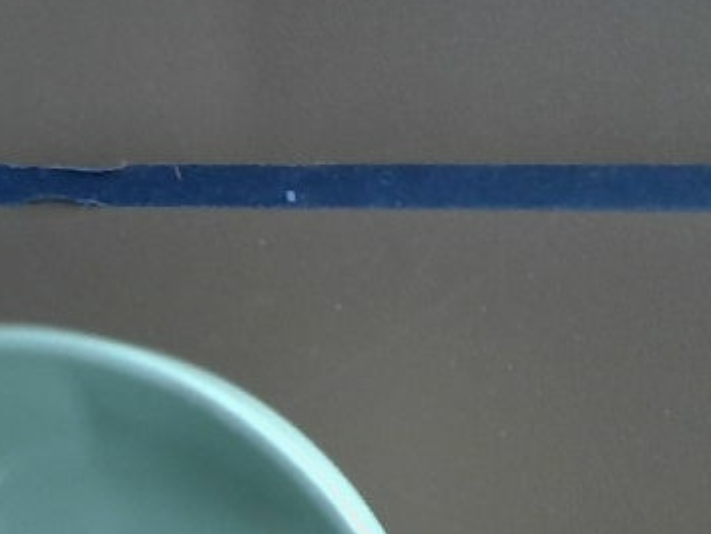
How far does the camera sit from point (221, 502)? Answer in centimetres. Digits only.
20

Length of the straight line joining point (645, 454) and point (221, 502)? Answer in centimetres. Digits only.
9

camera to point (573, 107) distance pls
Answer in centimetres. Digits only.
20

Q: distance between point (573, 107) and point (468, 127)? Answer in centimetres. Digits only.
2

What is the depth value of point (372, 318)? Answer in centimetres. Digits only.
21

